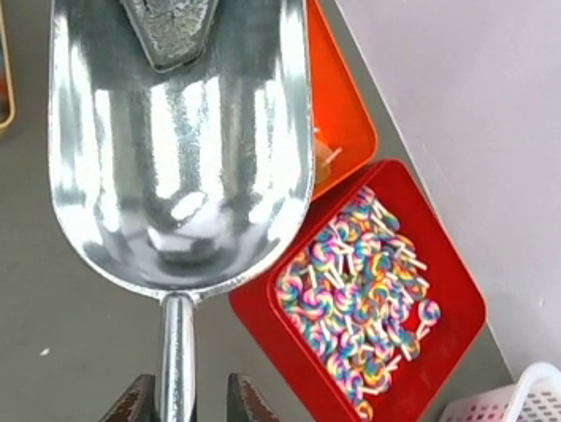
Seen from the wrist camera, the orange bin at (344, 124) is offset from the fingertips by 4.7 inches to the right.
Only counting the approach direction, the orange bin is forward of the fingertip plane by 14.7 inches.
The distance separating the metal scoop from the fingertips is 2.1 inches.
